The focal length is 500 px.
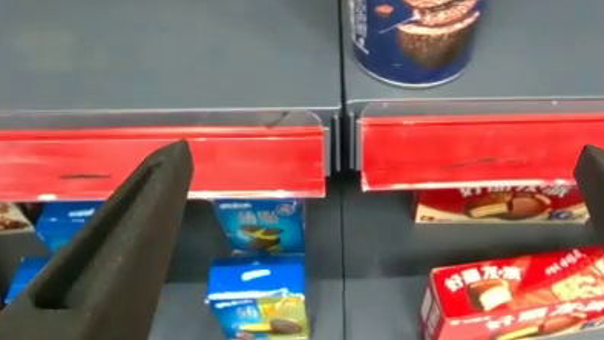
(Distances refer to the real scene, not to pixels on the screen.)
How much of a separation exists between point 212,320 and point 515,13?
0.438 meters

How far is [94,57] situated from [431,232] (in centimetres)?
43.1

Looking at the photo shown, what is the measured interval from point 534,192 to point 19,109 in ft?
1.651

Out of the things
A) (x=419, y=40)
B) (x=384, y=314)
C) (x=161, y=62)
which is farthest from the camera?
(x=384, y=314)

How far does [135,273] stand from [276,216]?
441 mm

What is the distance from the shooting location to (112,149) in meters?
0.267

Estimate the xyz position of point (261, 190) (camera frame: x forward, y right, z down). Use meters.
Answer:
(0.273, -0.021, 0.011)

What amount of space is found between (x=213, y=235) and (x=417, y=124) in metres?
0.419

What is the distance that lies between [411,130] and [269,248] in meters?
0.341

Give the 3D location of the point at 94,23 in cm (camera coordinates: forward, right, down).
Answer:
(31.3, -12.3, -8.8)

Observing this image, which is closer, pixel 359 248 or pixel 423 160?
pixel 423 160

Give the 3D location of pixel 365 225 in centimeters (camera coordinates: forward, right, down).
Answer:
(61.2, 7.9, 6.9)

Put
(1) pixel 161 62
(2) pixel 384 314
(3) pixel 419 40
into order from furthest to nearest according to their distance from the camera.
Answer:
(2) pixel 384 314, (1) pixel 161 62, (3) pixel 419 40

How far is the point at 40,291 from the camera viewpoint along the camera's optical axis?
8.2cm

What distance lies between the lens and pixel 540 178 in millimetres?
254

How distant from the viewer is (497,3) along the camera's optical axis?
287mm

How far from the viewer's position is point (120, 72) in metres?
0.285

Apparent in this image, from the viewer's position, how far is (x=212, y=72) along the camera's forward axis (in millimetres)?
278

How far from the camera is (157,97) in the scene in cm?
27.1

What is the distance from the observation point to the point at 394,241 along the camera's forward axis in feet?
1.953

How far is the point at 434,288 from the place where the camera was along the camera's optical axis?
0.473 m

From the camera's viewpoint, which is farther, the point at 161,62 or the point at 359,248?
the point at 359,248

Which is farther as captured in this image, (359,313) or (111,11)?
(359,313)
